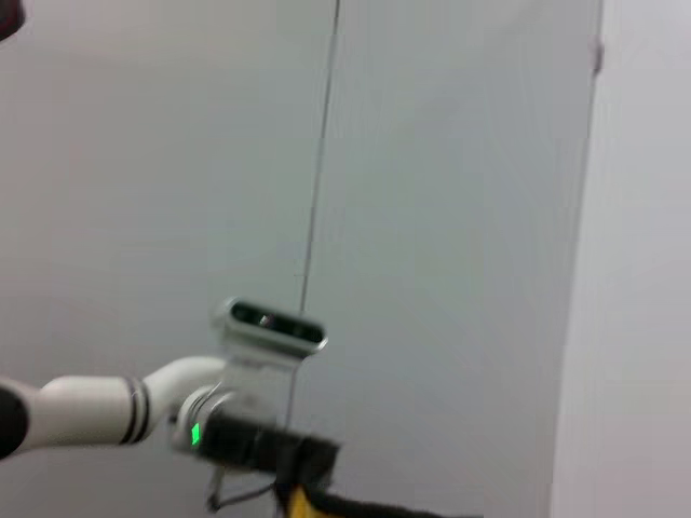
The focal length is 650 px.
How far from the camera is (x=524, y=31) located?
36.22 inches

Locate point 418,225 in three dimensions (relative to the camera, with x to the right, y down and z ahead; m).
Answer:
(0.087, -0.048, 0.866)

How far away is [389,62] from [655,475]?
606 millimetres

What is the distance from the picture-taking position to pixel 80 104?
76.6 cm

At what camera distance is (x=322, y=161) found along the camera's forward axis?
83.7 centimetres

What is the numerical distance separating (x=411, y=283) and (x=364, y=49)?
1.027 ft

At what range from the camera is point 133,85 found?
78.2 cm

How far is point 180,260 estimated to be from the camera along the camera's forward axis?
30.97 inches

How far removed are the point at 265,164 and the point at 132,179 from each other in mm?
158

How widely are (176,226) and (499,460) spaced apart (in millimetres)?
520

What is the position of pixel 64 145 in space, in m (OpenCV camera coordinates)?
(-0.332, -0.133, 0.760)

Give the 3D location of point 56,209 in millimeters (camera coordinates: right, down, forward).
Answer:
(-339, -58, 755)

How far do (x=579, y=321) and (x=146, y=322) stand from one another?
0.573 meters

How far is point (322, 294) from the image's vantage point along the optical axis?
0.829 meters

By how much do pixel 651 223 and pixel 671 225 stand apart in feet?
0.093

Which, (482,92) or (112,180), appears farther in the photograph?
(482,92)

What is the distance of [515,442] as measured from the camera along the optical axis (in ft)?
2.915

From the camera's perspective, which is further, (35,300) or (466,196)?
(466,196)

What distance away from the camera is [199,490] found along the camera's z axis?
2.561ft

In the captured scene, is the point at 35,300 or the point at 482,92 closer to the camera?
the point at 35,300

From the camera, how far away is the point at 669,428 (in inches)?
30.15
